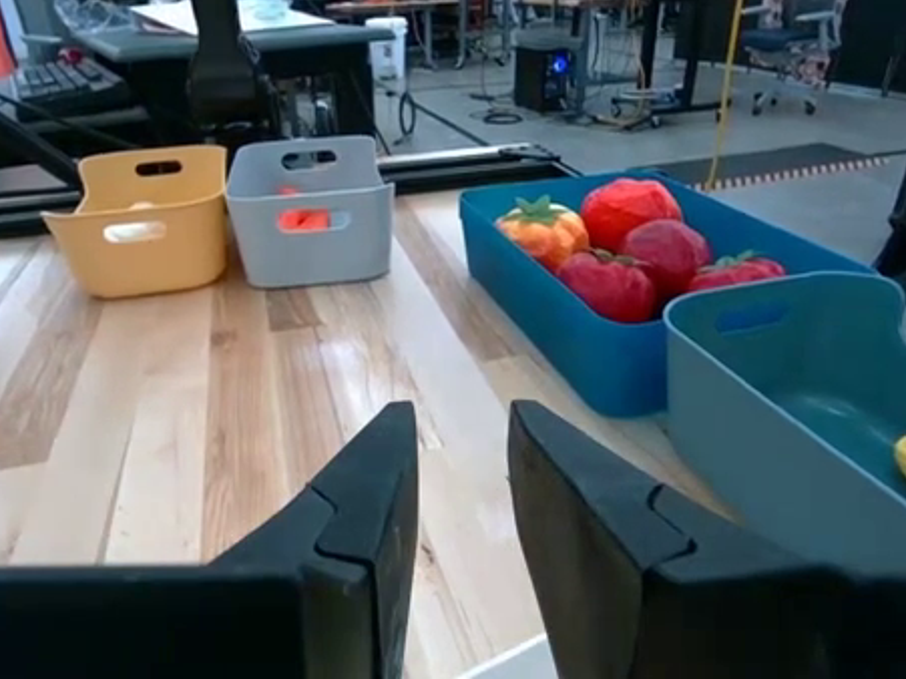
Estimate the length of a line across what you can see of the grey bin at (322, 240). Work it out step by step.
Actual size ≈ 12.9 cm
Edges: (230, 218), (393, 204)
Apparent size = √((393 − 230)² + (218 − 204)²) = 164 px
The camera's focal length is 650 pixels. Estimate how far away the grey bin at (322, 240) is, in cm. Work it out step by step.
Distance from the camera = focal length × actual size ÷ apparent size = 650 × 12.9 ÷ 164 = 51.1 cm
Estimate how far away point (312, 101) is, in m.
1.213
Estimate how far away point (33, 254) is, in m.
0.649
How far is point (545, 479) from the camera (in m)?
0.086
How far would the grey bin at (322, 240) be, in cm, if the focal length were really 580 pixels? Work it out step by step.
Distance from the camera = focal length × actual size ÷ apparent size = 580 × 12.9 ÷ 164 = 45.6 cm
